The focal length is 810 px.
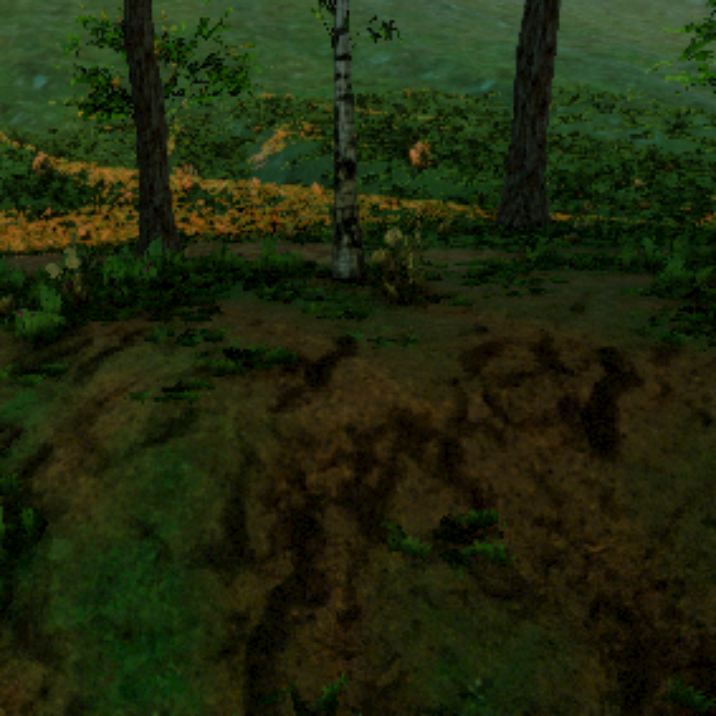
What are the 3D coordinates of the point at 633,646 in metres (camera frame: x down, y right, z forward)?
(1.93, 1.78, 5.55)

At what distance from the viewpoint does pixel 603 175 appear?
91.4 ft

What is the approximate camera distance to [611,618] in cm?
563

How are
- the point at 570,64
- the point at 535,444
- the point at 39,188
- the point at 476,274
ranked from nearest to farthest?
the point at 535,444, the point at 476,274, the point at 39,188, the point at 570,64

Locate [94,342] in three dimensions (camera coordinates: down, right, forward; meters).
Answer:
(-0.15, -2.58, 7.78)

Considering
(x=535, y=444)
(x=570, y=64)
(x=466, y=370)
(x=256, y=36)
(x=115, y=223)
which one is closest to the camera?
(x=535, y=444)

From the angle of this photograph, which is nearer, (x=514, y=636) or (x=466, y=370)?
(x=514, y=636)

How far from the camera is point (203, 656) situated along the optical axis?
193 inches

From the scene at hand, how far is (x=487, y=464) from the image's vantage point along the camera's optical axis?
626 cm

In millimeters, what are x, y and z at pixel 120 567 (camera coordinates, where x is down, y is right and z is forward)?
(1406, -1584, 5128)

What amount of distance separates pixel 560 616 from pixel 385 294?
439cm

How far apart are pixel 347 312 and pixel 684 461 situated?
3.33 meters

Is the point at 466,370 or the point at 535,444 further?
the point at 466,370

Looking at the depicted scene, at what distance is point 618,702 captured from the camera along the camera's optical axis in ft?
17.6

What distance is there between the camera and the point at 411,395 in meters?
6.70

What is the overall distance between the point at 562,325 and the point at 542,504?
246 cm

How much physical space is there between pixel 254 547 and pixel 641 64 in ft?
157

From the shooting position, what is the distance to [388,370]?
6.94 meters

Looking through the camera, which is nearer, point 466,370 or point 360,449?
point 360,449

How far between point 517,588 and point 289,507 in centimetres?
164

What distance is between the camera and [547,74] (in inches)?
762

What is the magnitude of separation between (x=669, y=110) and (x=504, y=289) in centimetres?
2920

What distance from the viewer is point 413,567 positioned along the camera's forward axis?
219 inches
